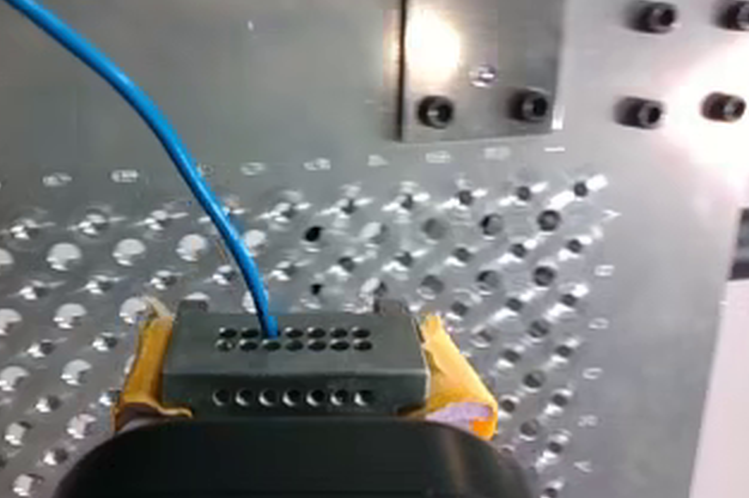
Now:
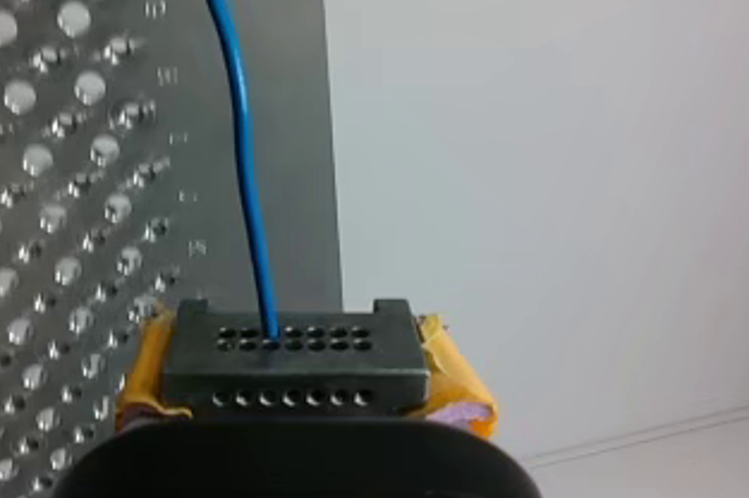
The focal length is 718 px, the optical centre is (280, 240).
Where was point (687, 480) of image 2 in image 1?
out of view
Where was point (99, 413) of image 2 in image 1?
out of view
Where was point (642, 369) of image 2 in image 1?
out of view
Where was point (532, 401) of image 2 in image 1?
out of view
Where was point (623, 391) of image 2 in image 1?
out of view
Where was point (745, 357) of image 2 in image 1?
out of view
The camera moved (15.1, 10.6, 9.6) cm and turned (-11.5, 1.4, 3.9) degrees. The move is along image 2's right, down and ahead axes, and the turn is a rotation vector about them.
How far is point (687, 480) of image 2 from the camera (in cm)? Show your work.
In image 1: out of view, so can't triangulate
Depth by eye ≈ 123.2 cm
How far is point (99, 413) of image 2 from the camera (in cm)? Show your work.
In image 1: out of view, so can't triangulate
Depth by eye ≈ 26.8 cm
